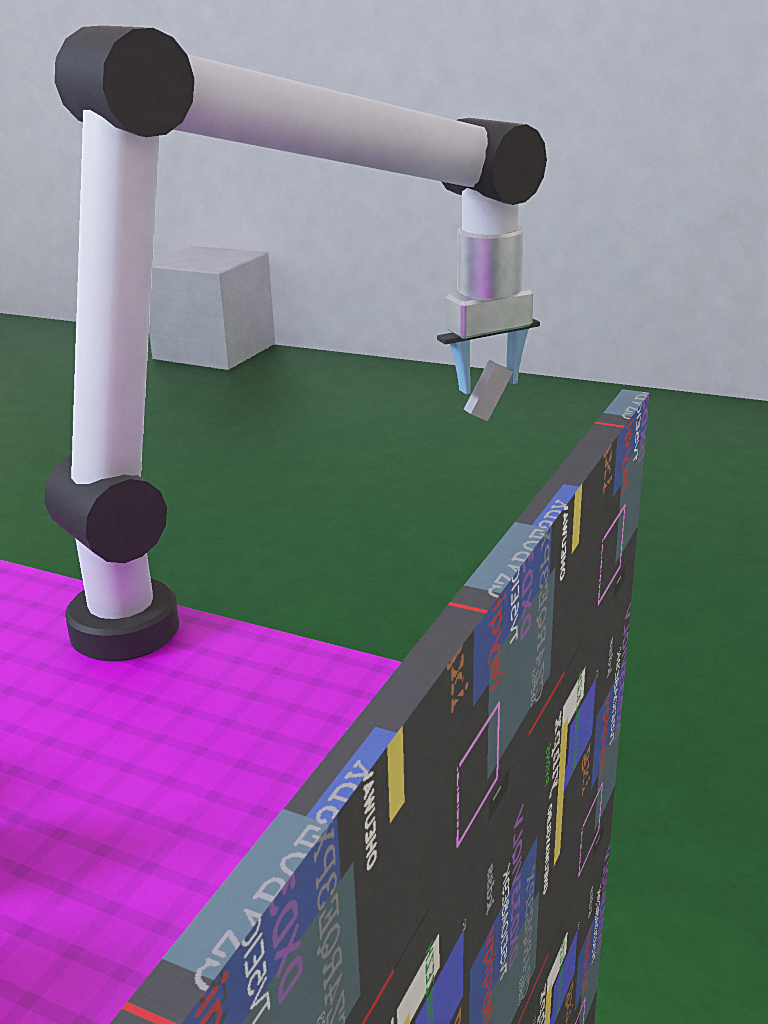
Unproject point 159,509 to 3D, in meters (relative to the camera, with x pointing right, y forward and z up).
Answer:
(-0.201, 0.974, 0.002)

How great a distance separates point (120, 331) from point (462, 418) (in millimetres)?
2375

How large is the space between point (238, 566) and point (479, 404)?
1319mm

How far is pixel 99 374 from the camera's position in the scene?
916 mm

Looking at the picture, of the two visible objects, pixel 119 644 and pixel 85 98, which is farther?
pixel 119 644

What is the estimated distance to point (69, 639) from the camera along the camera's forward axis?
3.382 feet

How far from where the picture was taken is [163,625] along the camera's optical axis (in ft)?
3.32

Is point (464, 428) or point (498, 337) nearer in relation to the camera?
point (464, 428)

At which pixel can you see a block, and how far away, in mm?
[488,390], 1251 mm

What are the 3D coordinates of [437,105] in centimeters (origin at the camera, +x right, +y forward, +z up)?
(16.3, 331.6, 123.9)

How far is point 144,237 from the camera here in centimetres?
89.2

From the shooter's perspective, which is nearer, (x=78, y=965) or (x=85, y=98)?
(x=78, y=965)

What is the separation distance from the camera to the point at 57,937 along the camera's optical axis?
0.72 m

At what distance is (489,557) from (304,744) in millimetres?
372

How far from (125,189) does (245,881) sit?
643mm

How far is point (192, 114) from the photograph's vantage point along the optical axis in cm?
88.6

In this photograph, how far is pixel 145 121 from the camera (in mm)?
845

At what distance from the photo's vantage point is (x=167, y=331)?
12.202 ft
